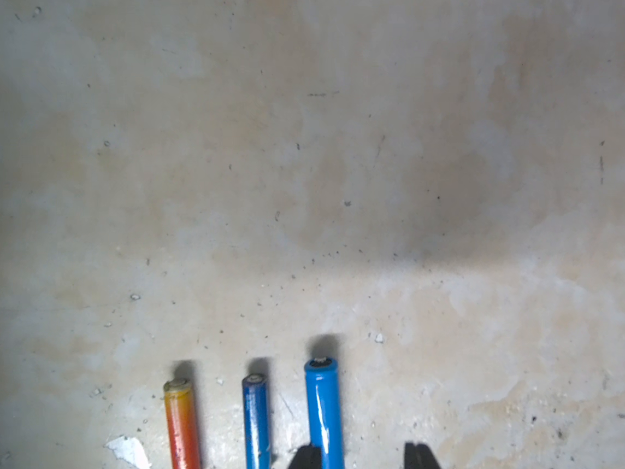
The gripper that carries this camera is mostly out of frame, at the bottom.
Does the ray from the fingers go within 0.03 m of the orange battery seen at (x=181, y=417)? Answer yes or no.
No
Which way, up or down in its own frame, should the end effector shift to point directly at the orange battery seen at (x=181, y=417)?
Down
